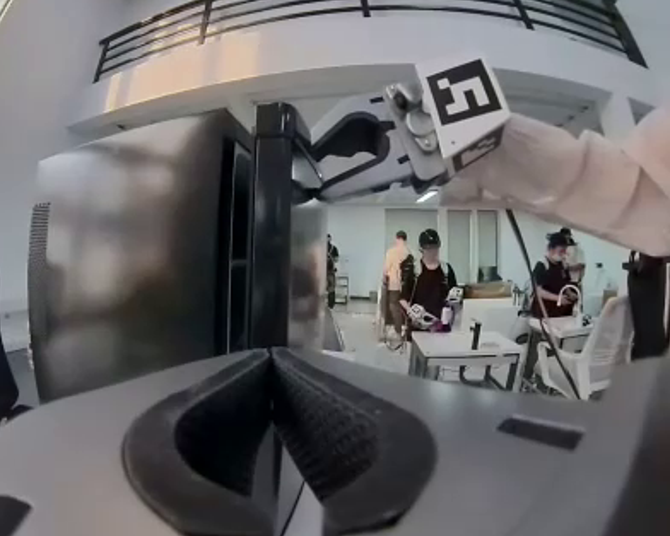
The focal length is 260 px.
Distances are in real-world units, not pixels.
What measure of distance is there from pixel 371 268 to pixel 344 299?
931mm

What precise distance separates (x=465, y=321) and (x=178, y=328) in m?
4.88

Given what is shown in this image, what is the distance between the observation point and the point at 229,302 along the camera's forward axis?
0.630 ft

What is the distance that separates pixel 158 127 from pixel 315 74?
1867 mm

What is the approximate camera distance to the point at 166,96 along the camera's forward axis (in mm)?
1535

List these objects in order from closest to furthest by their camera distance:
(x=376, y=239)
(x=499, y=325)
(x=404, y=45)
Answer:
(x=404, y=45), (x=499, y=325), (x=376, y=239)

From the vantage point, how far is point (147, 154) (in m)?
0.18

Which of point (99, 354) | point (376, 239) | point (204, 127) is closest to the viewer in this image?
point (204, 127)

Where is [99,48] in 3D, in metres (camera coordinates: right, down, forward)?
(-2.753, -2.674, 1.572)

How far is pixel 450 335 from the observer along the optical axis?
6.374ft

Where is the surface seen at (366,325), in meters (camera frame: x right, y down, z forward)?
(0.600, 1.069, 4.936)

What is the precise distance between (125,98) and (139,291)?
2.66m

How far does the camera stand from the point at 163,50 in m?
1.64

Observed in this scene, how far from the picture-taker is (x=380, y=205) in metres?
5.83

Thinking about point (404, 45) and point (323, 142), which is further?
point (404, 45)

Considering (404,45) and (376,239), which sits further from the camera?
(376,239)

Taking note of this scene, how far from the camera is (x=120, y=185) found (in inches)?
7.31

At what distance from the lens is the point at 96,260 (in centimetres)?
19.6

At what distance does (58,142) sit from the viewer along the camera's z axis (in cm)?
149.4

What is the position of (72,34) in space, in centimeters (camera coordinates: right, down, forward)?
(-279.1, -257.7, 115.0)

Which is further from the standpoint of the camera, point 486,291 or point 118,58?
point 486,291

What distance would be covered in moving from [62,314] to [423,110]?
0.46 meters

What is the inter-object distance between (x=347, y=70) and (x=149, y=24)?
248.1cm
